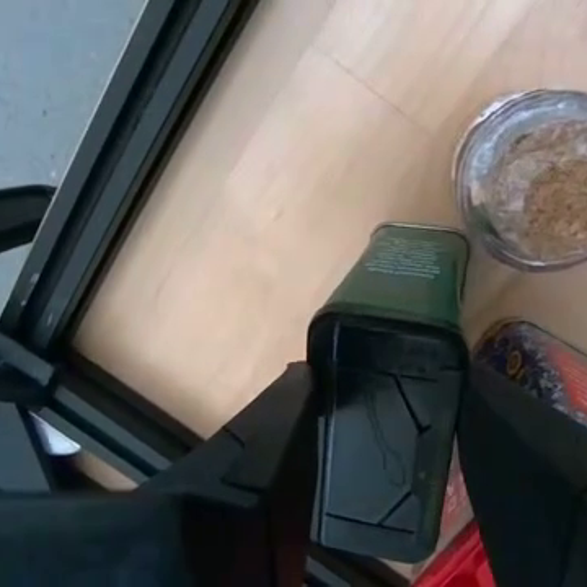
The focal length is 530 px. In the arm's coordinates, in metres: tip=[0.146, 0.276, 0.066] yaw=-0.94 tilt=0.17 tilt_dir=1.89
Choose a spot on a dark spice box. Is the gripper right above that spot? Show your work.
Dark spice box: at (382, 383)
Spot straight below the gripper: (389, 391)
Gap right in the image ≈ 0.000 m
Gap up in the image ≈ 0.005 m
Image right, in the arm's axes = (cos(yaw), sin(yaw)) = (cos(-0.94), sin(-0.94)) = (0.590, -0.808)
Image up, in the arm's axes = (-sin(yaw), cos(yaw)) = (0.808, 0.590)
Move = gap right × image right + gap up × image up = 0.000 × (0.590, -0.808) + 0.005 × (0.808, 0.590) = (0.004, 0.003) m
Goal = tip + move = (0.146, 0.276) + (0.004, 0.003) = (0.150, 0.279) m
Length of the move = √(0.004² + 0.003²) = 0.005 m
Lined up (within 0.02 m)? 0.005 < 0.02, so yes
